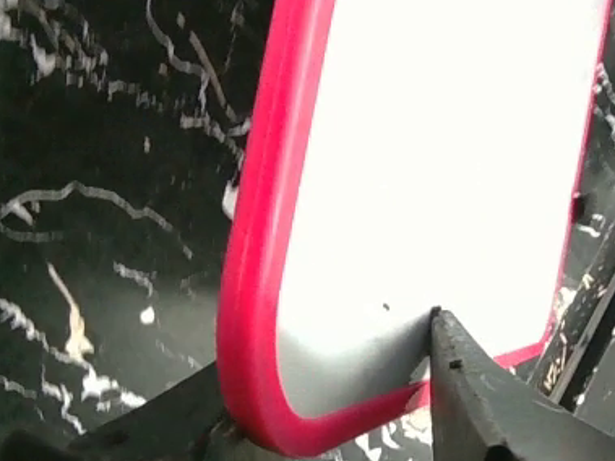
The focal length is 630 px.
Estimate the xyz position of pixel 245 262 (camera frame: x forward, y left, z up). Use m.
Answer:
(0.091, 0.009, -0.005)

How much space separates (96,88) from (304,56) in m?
0.162

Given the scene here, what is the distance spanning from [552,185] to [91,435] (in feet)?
0.587

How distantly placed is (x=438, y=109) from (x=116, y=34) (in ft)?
0.490

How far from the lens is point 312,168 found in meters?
0.098

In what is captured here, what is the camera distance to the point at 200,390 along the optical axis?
0.320 feet

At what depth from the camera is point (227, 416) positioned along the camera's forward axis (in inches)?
3.56

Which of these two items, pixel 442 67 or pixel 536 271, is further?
pixel 536 271

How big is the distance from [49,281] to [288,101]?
0.547ft

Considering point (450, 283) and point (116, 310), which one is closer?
point (450, 283)

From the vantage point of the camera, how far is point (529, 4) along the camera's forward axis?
17.2cm

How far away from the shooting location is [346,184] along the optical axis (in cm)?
10.6

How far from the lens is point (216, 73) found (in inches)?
10.03

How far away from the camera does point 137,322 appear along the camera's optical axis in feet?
0.803

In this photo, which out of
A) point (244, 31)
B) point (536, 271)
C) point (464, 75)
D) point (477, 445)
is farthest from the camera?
point (244, 31)

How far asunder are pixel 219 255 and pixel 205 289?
0.048 feet

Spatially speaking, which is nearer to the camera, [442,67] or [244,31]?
[442,67]

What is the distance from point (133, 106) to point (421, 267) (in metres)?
0.149

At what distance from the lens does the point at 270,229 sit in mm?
92

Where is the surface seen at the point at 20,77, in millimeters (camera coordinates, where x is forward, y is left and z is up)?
(224, 97, 52)

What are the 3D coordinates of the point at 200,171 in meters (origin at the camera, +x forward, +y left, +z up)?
(0.254, 0.041, 0.023)

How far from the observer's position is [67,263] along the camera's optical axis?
0.764 ft

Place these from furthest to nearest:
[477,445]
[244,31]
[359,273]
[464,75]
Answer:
[244,31] → [464,75] → [359,273] → [477,445]
